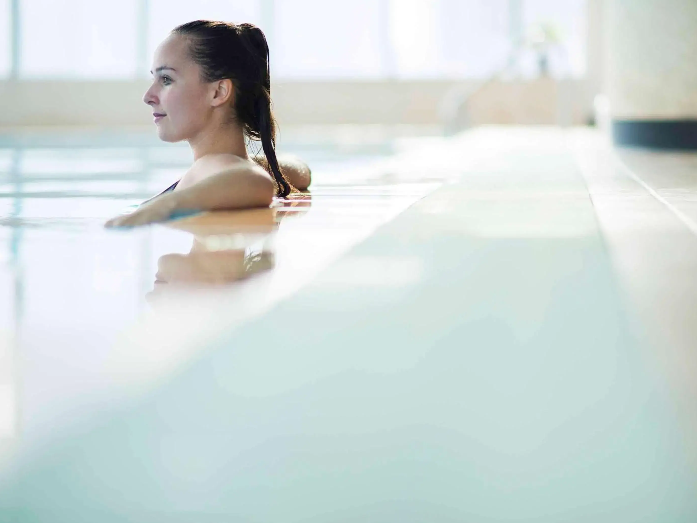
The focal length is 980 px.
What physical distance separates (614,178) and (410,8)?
12219 millimetres

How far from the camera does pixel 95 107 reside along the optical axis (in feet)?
50.1

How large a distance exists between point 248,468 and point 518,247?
1162 mm

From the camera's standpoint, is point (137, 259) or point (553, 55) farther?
point (553, 55)

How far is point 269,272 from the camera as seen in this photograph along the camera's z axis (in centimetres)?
140

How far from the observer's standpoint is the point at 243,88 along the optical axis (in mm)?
2469

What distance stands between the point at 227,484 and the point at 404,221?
5.25ft

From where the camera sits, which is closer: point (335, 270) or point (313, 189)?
point (335, 270)

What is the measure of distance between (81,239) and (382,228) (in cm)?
61

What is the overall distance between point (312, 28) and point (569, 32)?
159 inches

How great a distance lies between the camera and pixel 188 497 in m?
0.59

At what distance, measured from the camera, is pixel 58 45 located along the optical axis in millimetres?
15173

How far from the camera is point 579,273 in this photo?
1403 millimetres

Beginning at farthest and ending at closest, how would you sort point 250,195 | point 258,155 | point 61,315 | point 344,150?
point 344,150
point 258,155
point 250,195
point 61,315

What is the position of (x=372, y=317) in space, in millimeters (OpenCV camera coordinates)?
(27, 63, 1092)

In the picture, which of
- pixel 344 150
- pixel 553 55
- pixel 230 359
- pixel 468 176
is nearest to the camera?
pixel 230 359

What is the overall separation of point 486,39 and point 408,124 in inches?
69.1

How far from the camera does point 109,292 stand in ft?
4.11

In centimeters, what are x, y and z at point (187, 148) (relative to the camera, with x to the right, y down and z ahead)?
(-132, -92, 797)

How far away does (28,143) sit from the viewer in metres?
8.44

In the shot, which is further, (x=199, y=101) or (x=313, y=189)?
(x=313, y=189)

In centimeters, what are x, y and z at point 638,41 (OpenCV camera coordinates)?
(180, -136, 604)

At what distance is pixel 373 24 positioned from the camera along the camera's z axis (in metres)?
15.3
